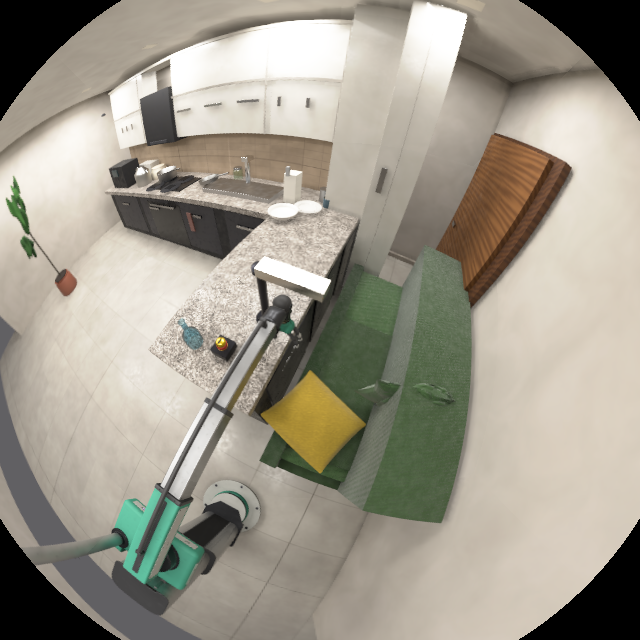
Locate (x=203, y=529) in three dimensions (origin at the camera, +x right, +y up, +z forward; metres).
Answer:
(-0.707, -1.271, 0.823)

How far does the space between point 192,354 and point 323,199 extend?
1.69 m

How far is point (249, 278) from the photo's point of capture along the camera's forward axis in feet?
4.48

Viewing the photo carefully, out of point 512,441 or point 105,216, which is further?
point 105,216

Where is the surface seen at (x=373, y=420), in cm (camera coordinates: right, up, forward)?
(30.4, -57.2, 118.1)

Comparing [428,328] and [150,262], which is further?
[150,262]

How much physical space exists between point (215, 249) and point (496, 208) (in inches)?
115.10

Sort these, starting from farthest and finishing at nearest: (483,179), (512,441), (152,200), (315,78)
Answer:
1. (152,200)
2. (483,179)
3. (315,78)
4. (512,441)

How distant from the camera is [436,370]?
1.03 metres

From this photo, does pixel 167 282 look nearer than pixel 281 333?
No

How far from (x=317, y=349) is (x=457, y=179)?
8.067 ft

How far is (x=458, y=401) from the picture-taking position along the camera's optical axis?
0.94 meters

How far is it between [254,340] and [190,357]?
1.909 feet

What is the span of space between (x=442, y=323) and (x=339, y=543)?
188.8 cm

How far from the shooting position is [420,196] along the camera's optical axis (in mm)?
2315

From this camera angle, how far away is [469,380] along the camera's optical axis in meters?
1.01

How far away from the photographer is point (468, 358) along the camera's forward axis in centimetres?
108.6

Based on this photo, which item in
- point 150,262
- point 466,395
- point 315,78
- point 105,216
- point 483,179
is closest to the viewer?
point 466,395

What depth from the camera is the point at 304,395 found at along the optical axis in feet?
4.00

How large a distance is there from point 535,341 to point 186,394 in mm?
2495

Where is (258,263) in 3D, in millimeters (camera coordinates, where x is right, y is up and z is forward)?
(-249, 228, 876)

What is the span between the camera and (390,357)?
145.6 cm

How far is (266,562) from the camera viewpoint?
3.403 feet
